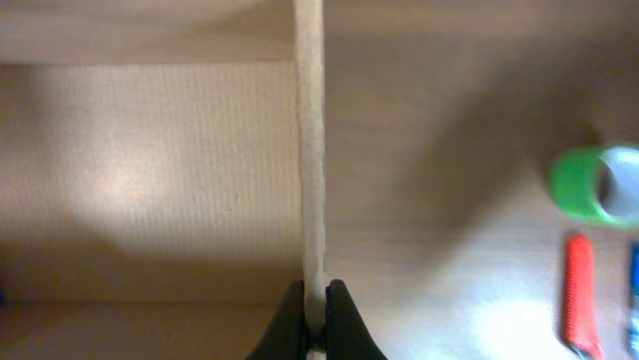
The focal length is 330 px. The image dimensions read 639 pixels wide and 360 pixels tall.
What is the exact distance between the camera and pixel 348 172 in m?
0.38

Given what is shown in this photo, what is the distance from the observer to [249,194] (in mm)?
183

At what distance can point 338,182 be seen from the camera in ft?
1.24

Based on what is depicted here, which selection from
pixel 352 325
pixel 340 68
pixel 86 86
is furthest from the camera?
pixel 340 68

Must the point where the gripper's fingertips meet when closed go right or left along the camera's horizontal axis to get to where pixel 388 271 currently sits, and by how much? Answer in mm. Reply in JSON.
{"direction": "right", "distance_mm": 81}

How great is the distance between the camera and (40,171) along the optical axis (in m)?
0.18

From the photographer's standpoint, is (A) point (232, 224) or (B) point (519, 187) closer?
(A) point (232, 224)

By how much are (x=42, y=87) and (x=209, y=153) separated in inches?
3.88

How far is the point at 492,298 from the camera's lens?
39.1 centimetres

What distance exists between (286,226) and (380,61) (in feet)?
0.90

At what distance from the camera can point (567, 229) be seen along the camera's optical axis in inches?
15.63

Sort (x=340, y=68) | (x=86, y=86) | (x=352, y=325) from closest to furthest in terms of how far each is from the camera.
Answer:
1. (x=352, y=325)
2. (x=86, y=86)
3. (x=340, y=68)

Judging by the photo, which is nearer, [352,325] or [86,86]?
[352,325]

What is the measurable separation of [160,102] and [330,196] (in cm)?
23.1

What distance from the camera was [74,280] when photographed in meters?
0.19

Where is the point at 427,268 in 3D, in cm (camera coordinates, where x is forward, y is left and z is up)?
(38.5, -12.7, -10.4)

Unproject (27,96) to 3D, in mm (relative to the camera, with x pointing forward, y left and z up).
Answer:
(178, 163, 47)

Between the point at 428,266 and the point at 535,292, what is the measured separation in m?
0.14

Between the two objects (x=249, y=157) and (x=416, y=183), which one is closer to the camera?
(x=249, y=157)

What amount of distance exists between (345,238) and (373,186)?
0.226 feet

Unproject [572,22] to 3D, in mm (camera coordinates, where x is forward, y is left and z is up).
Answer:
(397, -312, 196)

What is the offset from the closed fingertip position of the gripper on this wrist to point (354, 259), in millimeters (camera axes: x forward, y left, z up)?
(285, -41, -58)

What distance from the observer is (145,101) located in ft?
0.59

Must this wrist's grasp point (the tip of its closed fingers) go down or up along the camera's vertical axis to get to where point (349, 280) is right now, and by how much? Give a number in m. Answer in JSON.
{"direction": "down", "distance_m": 0.082}

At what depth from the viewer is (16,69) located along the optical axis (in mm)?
176

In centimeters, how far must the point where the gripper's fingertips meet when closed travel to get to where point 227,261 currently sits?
10.9

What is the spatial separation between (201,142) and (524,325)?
430 mm
